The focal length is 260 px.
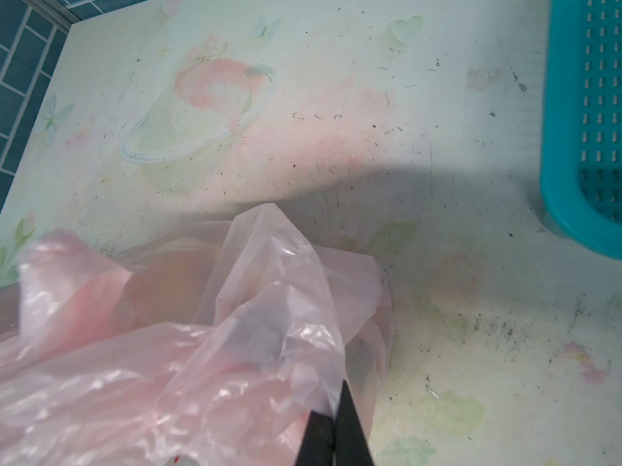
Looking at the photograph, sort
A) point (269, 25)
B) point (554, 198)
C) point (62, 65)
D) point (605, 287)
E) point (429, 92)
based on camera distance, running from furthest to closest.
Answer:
point (62, 65)
point (269, 25)
point (429, 92)
point (605, 287)
point (554, 198)

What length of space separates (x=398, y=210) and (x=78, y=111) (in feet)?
1.972

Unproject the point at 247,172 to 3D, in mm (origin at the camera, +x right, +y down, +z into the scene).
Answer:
(-74, -67, 323)

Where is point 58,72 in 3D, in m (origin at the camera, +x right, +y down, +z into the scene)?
(-0.506, -0.303, 0.583)

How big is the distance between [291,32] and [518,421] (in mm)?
442

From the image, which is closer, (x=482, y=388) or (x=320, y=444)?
(x=320, y=444)

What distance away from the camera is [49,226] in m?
0.464

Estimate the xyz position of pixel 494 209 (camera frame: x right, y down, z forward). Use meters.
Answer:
(0.153, -0.018, 0.208)

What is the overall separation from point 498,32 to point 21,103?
857 millimetres

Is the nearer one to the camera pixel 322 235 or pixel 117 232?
pixel 322 235

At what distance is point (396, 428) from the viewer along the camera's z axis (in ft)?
0.656

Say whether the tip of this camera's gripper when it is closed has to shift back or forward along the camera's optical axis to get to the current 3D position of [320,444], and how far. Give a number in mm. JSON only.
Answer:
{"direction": "back", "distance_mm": 28}

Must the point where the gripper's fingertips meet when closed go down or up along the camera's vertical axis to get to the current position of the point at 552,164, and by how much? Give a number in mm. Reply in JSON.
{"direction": "up", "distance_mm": 84}

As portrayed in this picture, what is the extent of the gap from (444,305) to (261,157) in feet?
0.804

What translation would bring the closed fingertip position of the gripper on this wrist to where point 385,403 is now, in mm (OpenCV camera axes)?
(56, 77, 115)

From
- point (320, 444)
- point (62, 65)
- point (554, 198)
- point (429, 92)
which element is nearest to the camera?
point (320, 444)

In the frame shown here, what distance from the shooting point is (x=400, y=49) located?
28.0 cm

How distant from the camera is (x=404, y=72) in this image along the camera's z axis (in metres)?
0.272

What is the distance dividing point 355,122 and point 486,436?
0.280m

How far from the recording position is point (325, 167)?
282mm

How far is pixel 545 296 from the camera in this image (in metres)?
0.181

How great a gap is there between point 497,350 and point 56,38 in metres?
0.973

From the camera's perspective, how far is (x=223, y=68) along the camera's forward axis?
386mm

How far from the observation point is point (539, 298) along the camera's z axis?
0.183 metres

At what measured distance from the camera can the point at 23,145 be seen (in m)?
0.607

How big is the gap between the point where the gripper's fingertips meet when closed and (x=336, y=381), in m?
0.010
